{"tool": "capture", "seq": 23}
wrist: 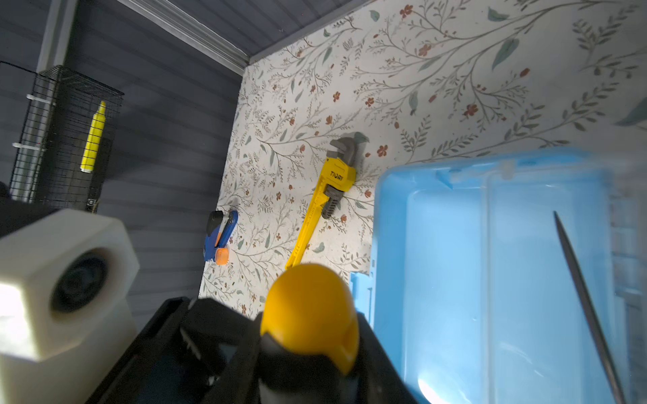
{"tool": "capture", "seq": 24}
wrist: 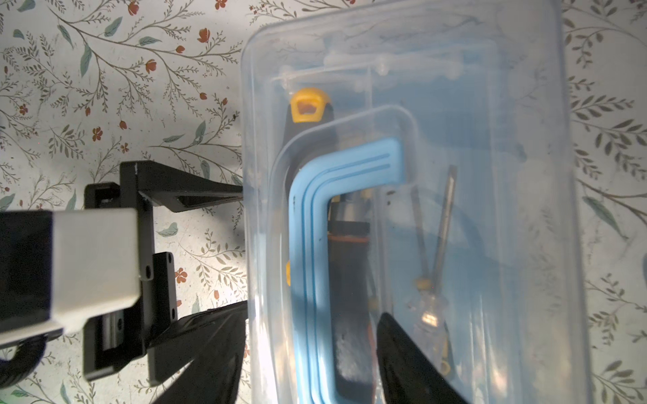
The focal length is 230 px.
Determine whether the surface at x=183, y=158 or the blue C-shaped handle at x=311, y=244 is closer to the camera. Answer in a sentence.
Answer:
The blue C-shaped handle at x=311, y=244 is closer.
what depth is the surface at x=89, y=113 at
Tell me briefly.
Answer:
Approximately 11.2 inches.
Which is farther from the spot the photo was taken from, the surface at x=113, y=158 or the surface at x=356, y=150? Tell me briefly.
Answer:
The surface at x=113, y=158, by depth.
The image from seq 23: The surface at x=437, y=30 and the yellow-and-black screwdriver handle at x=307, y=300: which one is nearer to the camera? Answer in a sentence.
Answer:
The yellow-and-black screwdriver handle at x=307, y=300 is in front.
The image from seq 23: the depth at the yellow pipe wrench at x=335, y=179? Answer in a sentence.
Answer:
I'd estimate 13.7 inches.
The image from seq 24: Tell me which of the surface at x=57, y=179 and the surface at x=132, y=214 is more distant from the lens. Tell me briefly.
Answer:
the surface at x=57, y=179
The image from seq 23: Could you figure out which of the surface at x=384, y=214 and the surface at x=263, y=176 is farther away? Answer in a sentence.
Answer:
It would be the surface at x=263, y=176.
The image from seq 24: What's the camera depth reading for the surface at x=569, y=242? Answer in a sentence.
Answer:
The depth is 7.5 inches.
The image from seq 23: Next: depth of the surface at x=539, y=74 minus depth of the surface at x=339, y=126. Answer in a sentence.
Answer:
My estimate is -6.6 inches.
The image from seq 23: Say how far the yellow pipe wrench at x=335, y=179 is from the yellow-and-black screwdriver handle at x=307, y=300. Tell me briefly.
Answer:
11.4 inches or so.
